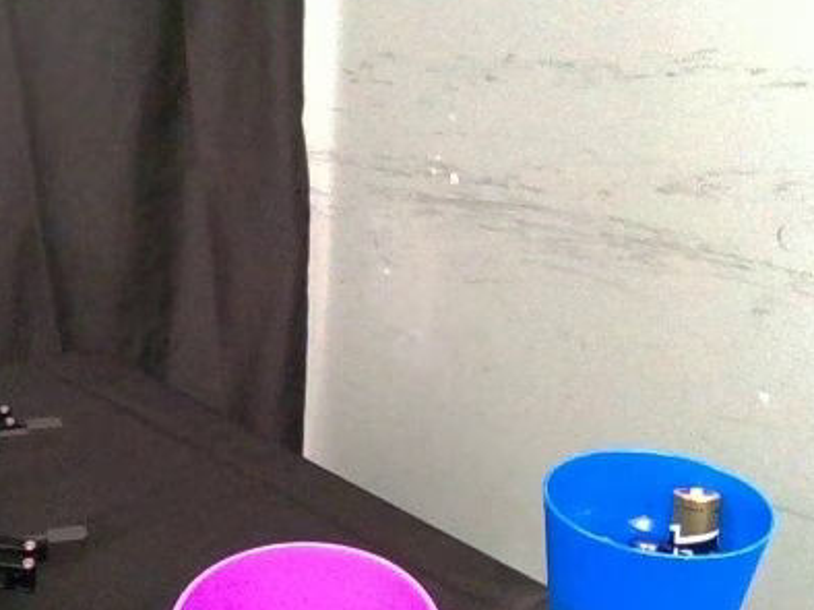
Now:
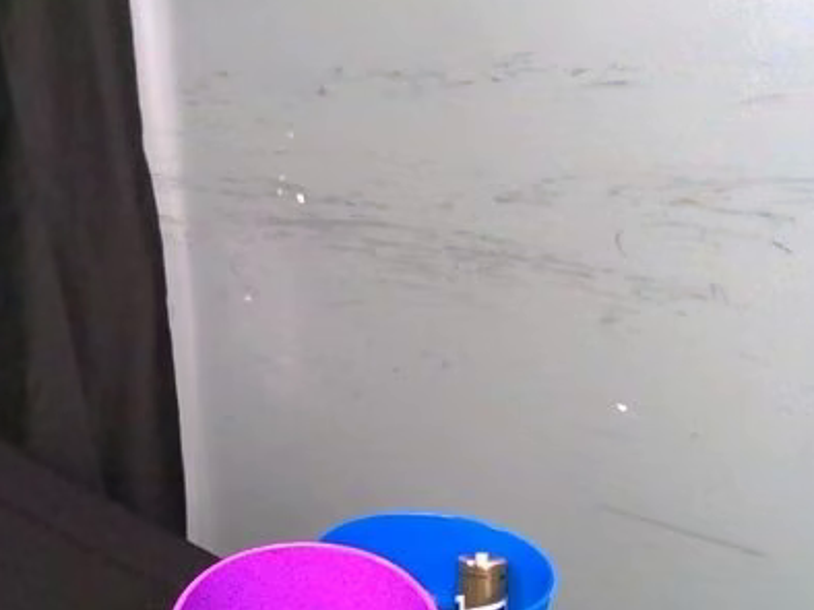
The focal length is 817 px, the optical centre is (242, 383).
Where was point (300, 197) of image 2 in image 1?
[454, 177]
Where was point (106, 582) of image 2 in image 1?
[274, 508]
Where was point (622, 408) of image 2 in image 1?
[764, 397]
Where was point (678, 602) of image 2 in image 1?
[801, 589]
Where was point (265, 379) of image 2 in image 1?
[396, 350]
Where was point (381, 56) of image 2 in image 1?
[553, 47]
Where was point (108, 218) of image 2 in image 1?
[263, 185]
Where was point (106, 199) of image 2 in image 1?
[263, 168]
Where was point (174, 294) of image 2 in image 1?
[313, 263]
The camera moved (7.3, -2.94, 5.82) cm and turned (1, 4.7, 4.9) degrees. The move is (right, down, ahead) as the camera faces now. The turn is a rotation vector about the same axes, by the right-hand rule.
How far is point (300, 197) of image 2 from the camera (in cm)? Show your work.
Match in image 1: (454, 177)
Lens distortion: small
Corrected for the turn = (454, 177) rotated by (-1, -4.7, -4.9) degrees = (366, 181)
Parallax in x = 366 - 300 = 66 px
Pixels from centre = 366 - 242 = 124 px
Depth = (focal length * move right - pixels from centre * move ahead) / parallax = (817 * 7.3 - 124 * 5.82) / 66 = (5964.1 - 721.68) / 66 = 5242.42 / 66 = 79.4 cm
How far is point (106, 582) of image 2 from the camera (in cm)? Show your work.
Match in image 1: (274, 508)
Lens distortion: small
Corrected for the turn = (274, 508) rotated by (-1, -4.7, -4.9) degrees = (218, 522)
Parallax in x = 218 - 106 = 112 px
Pixels from centre = 218 - 242 = -24 px
Depth = (focal length * move right - pixels from centre * move ahead) / parallax = (817 * 7.3 - (-24) * 5.82) / 112 = (5964.1 - (-139.68)) / 112 = 6103.78 / 112 = 54.5 cm
